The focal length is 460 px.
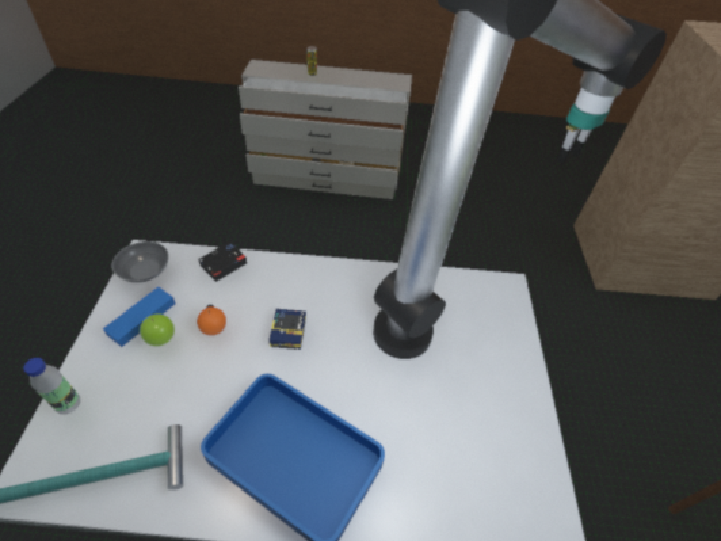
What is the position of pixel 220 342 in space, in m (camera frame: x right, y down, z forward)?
(-0.309, 0.158, 1.006)

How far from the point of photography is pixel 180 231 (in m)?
2.534

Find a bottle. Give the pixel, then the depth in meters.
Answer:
[52,387], 0.811 meters

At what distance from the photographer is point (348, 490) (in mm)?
816

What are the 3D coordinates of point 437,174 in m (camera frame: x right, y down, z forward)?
(0.114, -0.144, 0.698)

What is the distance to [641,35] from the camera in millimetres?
803

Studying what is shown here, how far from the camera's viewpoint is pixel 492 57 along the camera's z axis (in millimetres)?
573

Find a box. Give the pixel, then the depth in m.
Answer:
(287, 328), 1.007 m

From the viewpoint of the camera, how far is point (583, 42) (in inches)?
27.42

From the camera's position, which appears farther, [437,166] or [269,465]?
[269,465]

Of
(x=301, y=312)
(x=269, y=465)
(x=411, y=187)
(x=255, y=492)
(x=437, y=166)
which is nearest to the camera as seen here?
(x=437, y=166)

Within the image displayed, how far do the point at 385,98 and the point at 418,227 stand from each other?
1.936 m

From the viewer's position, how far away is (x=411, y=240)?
0.808 metres

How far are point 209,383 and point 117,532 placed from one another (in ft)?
0.958

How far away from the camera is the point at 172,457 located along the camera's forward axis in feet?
2.658

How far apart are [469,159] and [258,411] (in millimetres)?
610

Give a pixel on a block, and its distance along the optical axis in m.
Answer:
[137, 315], 1.009 m

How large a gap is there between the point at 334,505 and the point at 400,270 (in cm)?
43.1

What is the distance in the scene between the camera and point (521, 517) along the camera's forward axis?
0.808 metres

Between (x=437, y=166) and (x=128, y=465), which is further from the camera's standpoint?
(x=128, y=465)

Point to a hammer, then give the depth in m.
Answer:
(100, 473), 0.786 m
